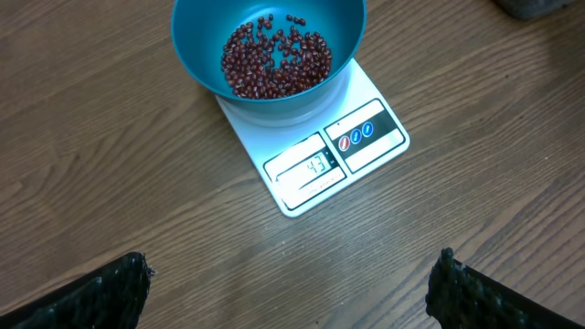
Viewed through the wrist-mounted camera, the blue bowl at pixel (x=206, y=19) is displaced vertically from the gripper's boresight by seven centimetres up.
To be in line with the blue bowl, the fingertips should slide nine centimetres to the left.
The scale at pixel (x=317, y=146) sits twenty-two centimetres from the gripper's fingertips.
